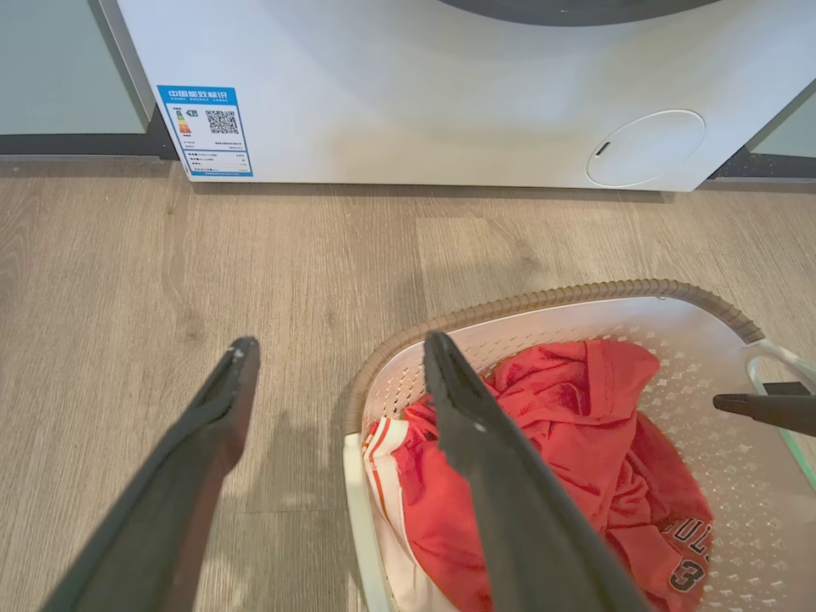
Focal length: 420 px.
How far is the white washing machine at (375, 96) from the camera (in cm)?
38.6
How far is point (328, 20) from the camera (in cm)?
29.6
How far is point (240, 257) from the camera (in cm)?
44.7
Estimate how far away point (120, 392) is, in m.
0.38
